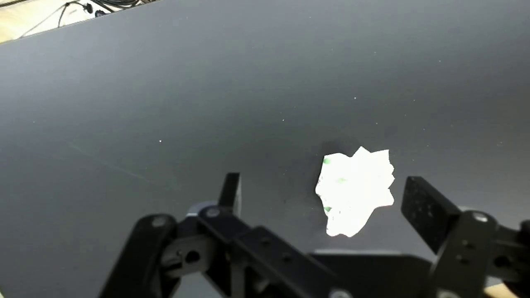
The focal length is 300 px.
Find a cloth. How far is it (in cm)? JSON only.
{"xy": [358, 190], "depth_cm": 54.9}
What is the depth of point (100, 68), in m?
0.440
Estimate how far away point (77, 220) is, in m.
0.519
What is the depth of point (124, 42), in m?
0.431
